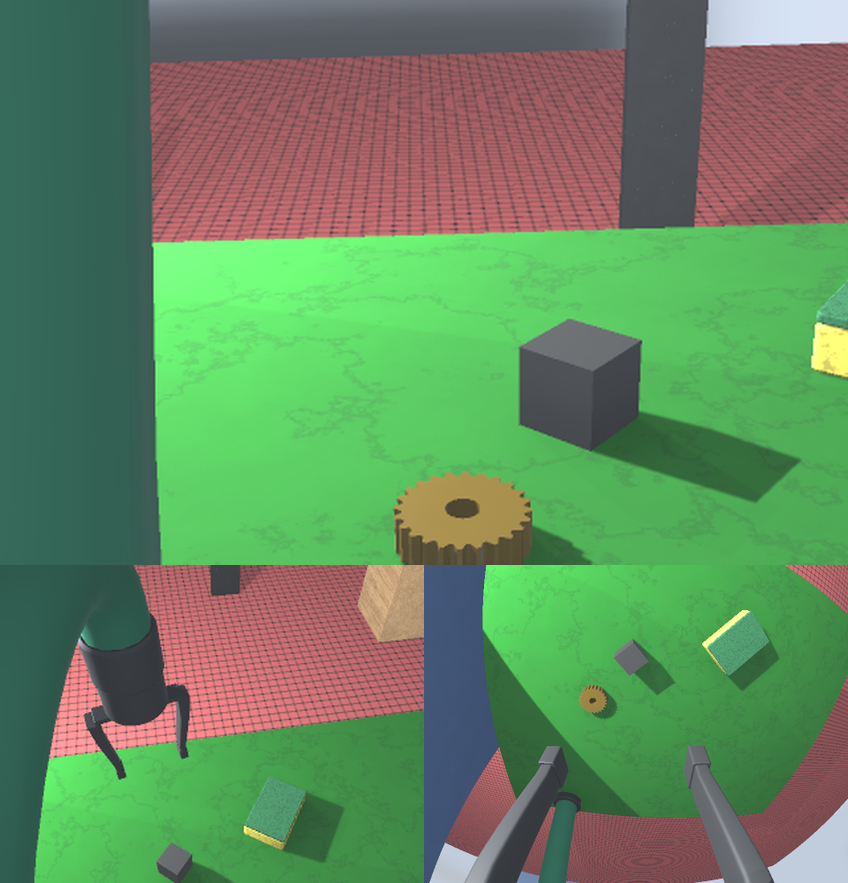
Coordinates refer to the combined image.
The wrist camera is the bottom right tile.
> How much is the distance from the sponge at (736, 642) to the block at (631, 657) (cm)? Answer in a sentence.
It comes to 18.9 centimetres.
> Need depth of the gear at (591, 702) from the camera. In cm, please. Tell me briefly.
Around 40.3 centimetres.
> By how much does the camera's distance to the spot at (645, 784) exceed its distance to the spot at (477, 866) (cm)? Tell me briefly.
Roughly 50.6 centimetres farther from the camera.
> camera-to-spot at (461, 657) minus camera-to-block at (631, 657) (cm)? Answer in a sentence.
That's about 12.6 centimetres.
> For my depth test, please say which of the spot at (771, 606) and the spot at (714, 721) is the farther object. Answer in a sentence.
The more distant is the spot at (714, 721).
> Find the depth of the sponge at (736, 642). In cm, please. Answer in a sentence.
That's 32.4 centimetres.
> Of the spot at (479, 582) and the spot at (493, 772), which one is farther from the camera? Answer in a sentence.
The farther one is the spot at (493, 772).
